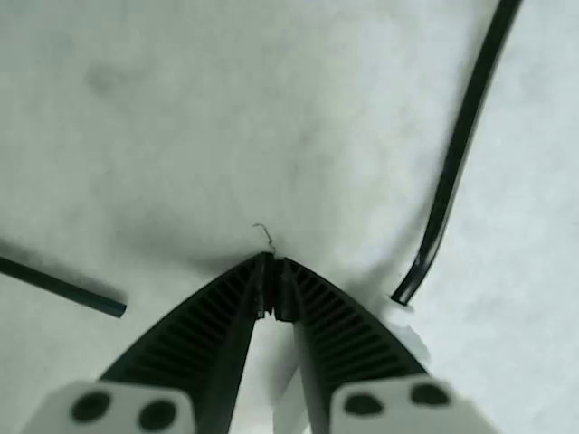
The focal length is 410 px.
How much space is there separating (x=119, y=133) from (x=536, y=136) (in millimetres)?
137

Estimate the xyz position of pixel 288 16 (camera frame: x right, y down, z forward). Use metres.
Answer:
(0.001, -0.058, 0.122)

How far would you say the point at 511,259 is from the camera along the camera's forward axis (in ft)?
0.50

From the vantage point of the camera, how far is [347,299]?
0.11m

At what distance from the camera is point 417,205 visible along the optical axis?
0.470 ft

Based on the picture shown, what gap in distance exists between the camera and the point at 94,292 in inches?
5.55

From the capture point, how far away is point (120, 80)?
12.3 centimetres

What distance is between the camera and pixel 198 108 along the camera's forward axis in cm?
12.7

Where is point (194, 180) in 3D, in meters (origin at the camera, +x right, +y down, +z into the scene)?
(-0.029, -0.010, 0.134)

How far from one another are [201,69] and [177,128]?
19 millimetres

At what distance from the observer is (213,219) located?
0.14 meters

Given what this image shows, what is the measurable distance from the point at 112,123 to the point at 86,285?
56mm

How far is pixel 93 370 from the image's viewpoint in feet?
0.49

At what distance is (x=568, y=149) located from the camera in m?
0.14

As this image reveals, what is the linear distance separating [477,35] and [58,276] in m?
0.16

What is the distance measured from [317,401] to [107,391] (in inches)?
1.56

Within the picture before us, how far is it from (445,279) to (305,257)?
53 mm

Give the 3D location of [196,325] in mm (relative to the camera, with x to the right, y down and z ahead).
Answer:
(-21, 27, 98)
